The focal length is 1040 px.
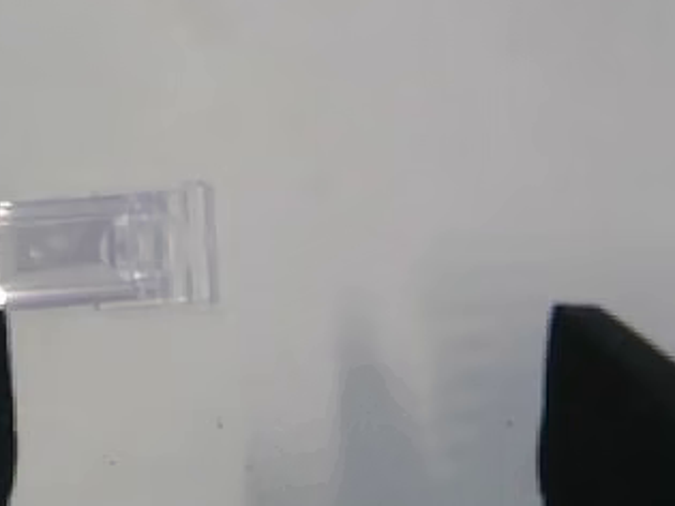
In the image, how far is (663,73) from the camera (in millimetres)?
348

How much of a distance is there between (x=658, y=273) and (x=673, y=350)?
0.078ft

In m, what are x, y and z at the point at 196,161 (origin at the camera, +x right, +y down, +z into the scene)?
(-0.046, -0.029, 0.334)

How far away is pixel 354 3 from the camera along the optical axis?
34.7 centimetres

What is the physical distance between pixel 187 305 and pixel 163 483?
2.08 inches

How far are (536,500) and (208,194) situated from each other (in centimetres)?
13.5

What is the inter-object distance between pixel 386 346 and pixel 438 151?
6.5 centimetres

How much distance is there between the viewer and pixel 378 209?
334 mm

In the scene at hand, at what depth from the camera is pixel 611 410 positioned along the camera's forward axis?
0.103m

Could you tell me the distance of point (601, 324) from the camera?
0.113 m

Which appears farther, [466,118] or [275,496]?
[466,118]

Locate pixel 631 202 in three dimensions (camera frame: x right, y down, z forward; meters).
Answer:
(0.093, -0.016, 0.339)

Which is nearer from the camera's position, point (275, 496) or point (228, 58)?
point (275, 496)

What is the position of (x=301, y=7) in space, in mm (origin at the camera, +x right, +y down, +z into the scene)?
(-12, -82, 346)

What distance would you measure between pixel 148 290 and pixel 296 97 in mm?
79

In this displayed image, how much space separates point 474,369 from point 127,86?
0.469 ft

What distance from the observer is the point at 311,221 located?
33.3cm

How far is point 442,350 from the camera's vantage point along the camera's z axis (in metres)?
0.327

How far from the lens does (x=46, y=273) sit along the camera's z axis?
1.069ft

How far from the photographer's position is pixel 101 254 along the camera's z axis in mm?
328
